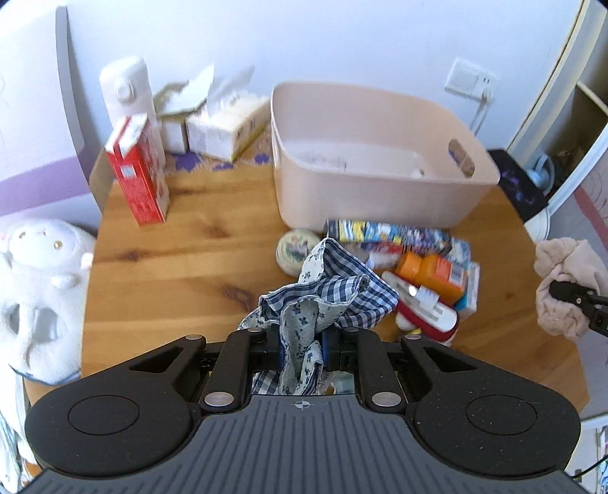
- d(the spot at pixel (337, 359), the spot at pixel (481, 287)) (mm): 340
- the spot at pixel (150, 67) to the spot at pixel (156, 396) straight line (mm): 505
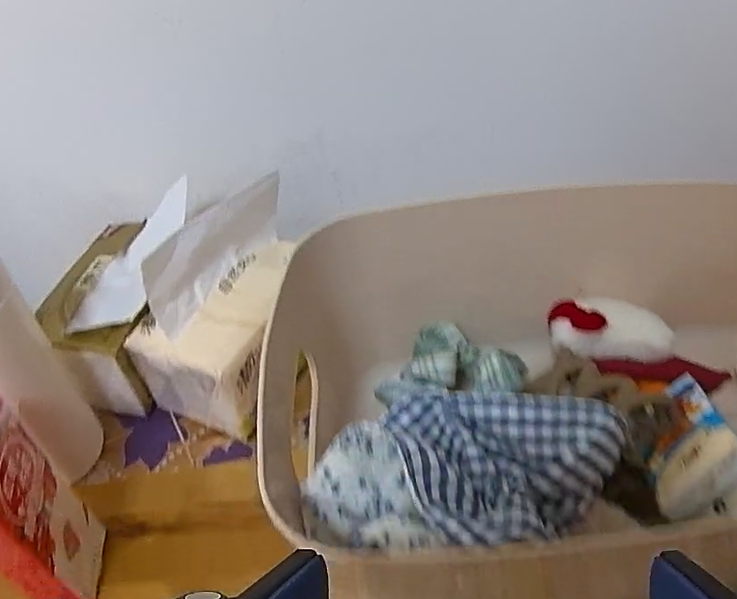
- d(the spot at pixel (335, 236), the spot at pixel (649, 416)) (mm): 190
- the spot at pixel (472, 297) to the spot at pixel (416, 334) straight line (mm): 39
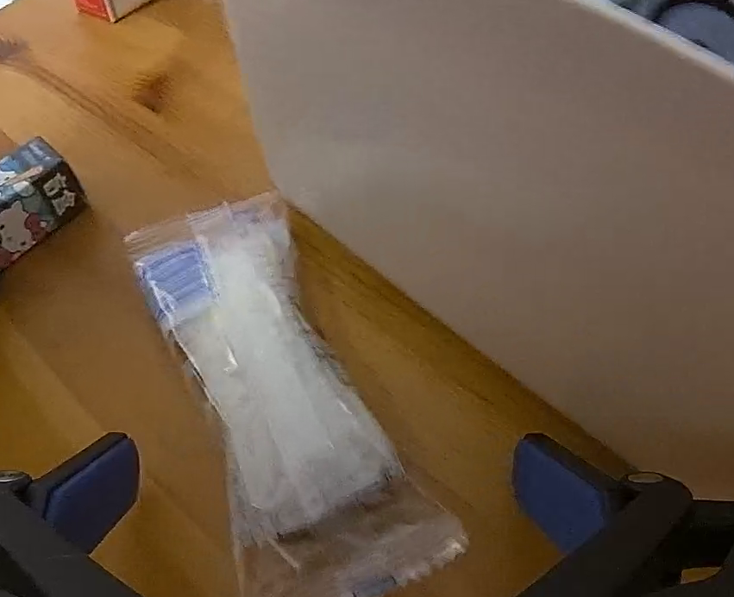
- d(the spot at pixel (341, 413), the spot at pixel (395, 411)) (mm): 14
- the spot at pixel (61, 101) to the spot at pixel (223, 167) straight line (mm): 98
